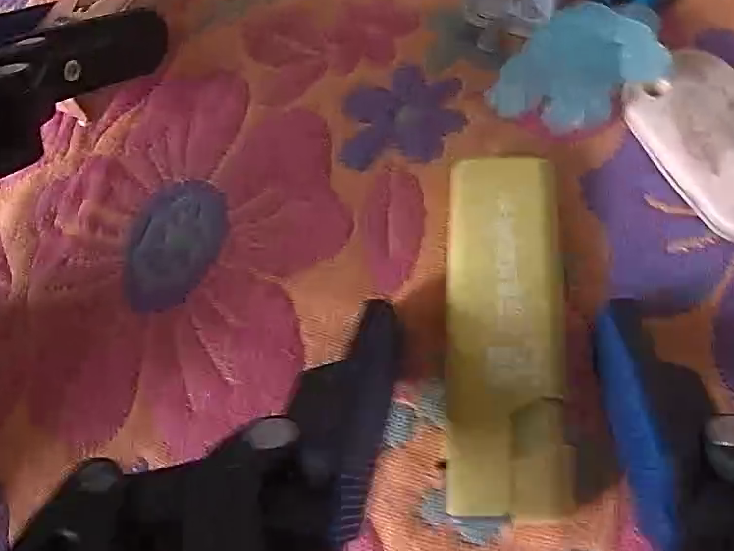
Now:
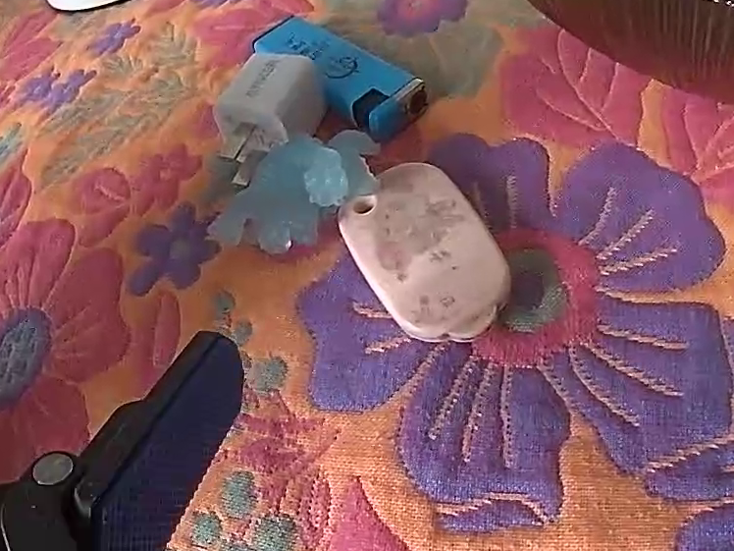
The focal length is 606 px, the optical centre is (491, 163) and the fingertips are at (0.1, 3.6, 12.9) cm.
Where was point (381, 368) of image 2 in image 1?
[687, 270]
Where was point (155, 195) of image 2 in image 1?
[362, 52]
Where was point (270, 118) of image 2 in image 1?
out of view
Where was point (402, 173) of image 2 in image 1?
[686, 60]
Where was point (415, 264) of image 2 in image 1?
[727, 159]
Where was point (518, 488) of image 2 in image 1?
out of view
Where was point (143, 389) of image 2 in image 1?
[384, 287]
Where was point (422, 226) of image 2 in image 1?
[728, 119]
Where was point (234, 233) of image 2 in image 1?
[512, 103]
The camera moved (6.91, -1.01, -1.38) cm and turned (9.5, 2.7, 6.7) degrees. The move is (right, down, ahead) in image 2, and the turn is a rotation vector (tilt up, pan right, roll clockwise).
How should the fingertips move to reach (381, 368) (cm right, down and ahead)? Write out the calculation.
Match in image 1: (687, 270)
Lens distortion: small
With the camera's turn undone = (687, 270) rotated by (-9.5, -2.7, -6.7) degrees = (681, 352)
Shift in x = 681 − 381 = 300 px
Pixels from centre = 681 − 491 = 190 px
Depth = (focal length × move right − pixels from centre × move ahead) / shift = (606 × 6.91 − 190 × (-1.38)) / 300 = (4187.46 − (-262.2)) / 300 = 4449.66 / 300 = 14.8 cm
Right of the camera ≈ -2.8 cm
Down from the camera ≈ 5.3 cm
From the fingertips = (right, down, depth) − fingertips = (-2.8, 5.3, 14.8) − (0.1, 3.6, 12.9) = (-2.9, 1.7, 1.9) cm
Is that point where the fingertips would close? no
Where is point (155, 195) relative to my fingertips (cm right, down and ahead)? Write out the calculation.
Match in image 1: (362, 52)
Lens distortion: too large to triangulate
Depth by eye ≈ 18.6 cm
Right of the camera ≈ -11.6 cm
Down from the camera ≈ 1.1 cm
From the fingertips = (right, down, depth) − fingertips = (-11.6, 1.1, 18.6) − (0.1, 3.6, 12.9) = (-11.7, -2.5, 5.7) cm
Is that point where the fingertips would close? no
